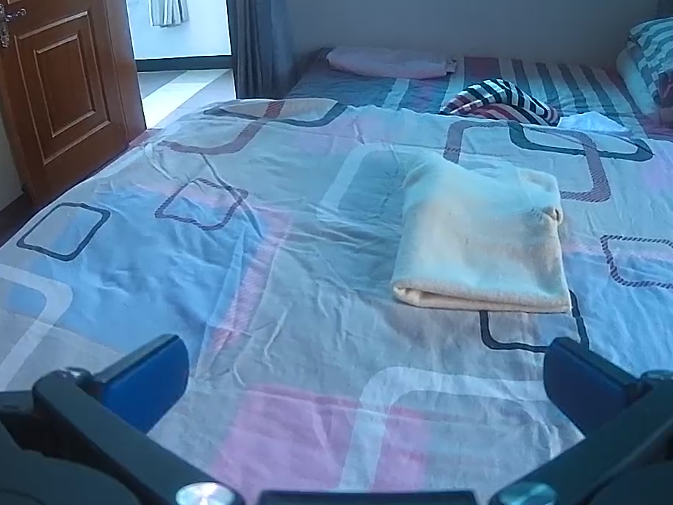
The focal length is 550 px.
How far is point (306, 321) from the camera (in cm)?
51.5
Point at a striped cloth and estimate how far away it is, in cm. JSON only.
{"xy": [499, 101], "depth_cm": 137.9}
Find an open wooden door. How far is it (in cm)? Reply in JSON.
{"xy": [43, 22], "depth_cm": 209.8}
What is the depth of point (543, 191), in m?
0.68
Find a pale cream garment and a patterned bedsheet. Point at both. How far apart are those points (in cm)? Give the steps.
Pale cream garment: pixel (481, 239), depth ≈ 58.8 cm
Patterned bedsheet: pixel (234, 270), depth ≈ 57.6 cm
Offset in the image plane ≈ 26.9 cm
Depth offset = 58.8 - 57.6 = 1.2 cm
Straight-line distance = √(offset in the image plane² + depth offset²) = √(26.9² + 1.2²) = 26.9 cm
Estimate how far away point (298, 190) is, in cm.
73.4
